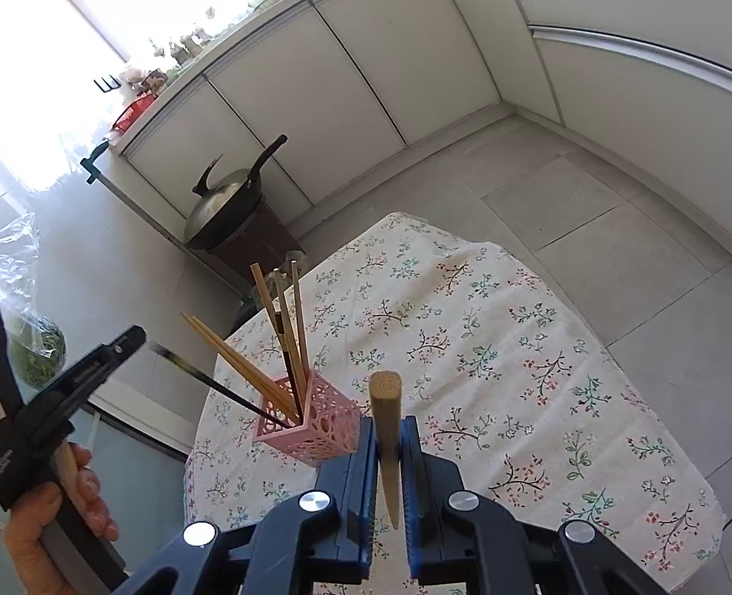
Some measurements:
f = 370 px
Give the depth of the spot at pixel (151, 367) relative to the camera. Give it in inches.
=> 31.0 in
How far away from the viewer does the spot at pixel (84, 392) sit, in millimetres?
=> 155 mm
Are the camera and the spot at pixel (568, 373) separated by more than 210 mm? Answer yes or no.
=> yes
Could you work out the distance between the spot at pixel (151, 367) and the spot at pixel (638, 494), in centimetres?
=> 94.8 cm
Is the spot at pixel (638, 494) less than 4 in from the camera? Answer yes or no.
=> no
